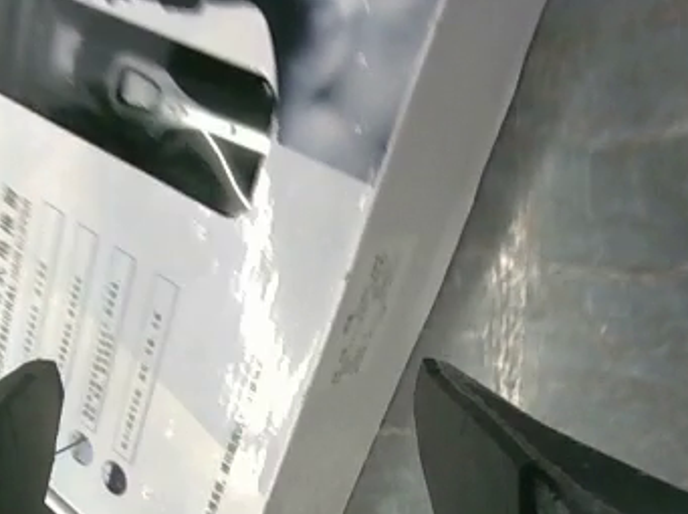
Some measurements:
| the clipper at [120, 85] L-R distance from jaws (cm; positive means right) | -4 |
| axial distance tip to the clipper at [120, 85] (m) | 0.14 |
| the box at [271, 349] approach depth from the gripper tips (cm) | 5 |
